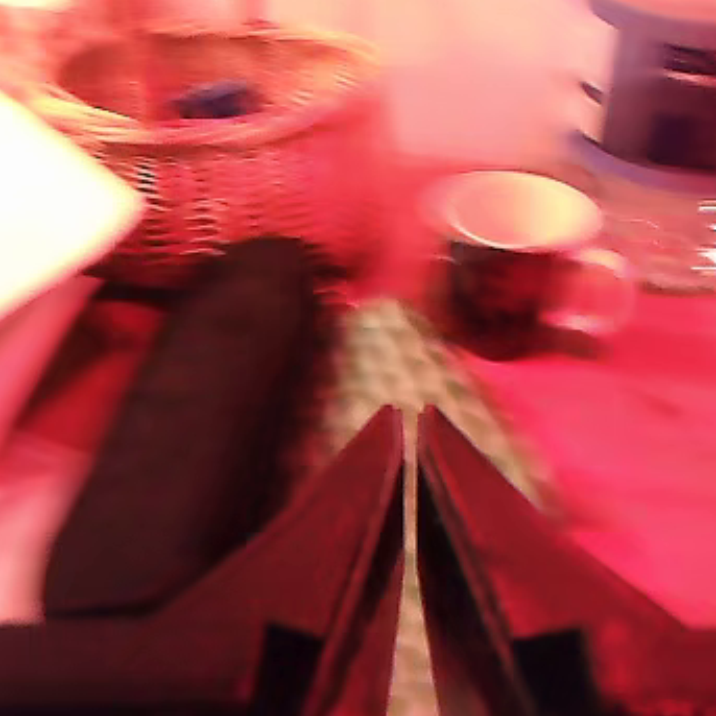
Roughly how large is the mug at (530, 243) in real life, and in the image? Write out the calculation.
True span ≈ 9.2 cm
Edge pixels: (516, 172), (547, 328)
Span in the image = √((547 − 516)² + (328 − 172)²) = 159 px
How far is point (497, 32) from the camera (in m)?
0.662
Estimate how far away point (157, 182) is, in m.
0.492
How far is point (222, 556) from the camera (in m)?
0.333
